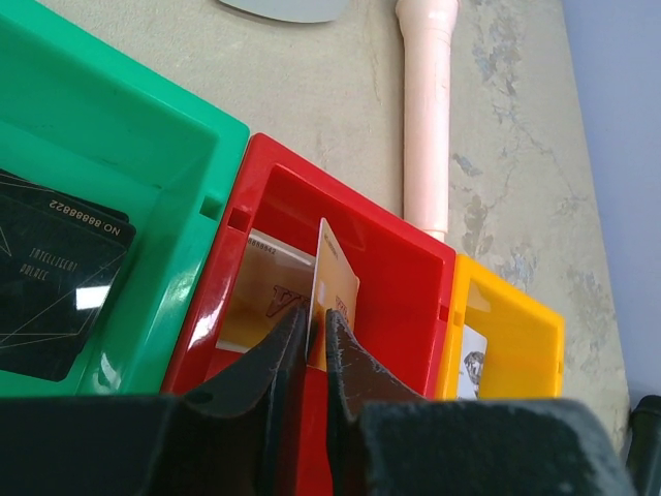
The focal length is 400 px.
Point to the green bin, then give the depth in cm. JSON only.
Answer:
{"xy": [114, 134], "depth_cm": 15.2}

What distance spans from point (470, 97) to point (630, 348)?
1.316ft

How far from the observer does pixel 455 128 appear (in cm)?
36.3

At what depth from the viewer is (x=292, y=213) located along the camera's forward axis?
0.18 meters

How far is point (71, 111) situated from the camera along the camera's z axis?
0.465ft

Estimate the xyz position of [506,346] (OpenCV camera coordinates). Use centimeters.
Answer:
(11.9, 6.7, 28.1)

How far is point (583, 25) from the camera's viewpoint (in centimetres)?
55.3

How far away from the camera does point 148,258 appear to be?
0.501 feet

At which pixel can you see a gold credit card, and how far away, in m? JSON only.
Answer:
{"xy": [336, 284], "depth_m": 0.178}

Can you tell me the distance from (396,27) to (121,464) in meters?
0.36

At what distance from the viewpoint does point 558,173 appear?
1.567ft

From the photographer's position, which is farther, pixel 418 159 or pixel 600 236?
pixel 600 236

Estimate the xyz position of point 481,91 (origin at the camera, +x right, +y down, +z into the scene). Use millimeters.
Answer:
(144, -159, 399)

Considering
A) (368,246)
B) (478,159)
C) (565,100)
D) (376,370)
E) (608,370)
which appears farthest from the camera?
(565,100)

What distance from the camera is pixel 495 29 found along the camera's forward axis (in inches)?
17.09

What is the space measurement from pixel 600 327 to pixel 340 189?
47.1cm

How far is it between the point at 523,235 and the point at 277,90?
28.8cm

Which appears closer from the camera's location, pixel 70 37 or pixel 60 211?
pixel 70 37

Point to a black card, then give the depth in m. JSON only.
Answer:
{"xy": [57, 269], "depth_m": 0.145}

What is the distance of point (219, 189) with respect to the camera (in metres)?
0.14

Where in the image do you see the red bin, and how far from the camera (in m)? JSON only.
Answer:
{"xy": [403, 279], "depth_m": 0.212}
